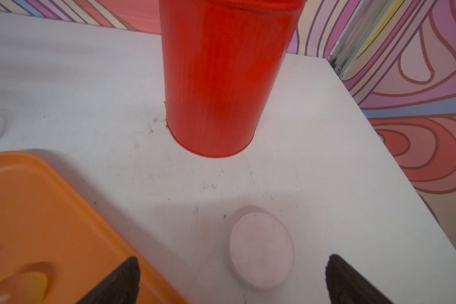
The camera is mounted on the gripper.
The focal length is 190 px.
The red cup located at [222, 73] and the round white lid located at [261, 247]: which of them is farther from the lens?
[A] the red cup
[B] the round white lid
B
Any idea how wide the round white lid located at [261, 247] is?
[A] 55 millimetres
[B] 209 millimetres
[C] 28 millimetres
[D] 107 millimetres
A
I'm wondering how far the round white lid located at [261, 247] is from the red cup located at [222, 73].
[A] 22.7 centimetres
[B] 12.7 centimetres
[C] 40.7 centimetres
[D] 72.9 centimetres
B
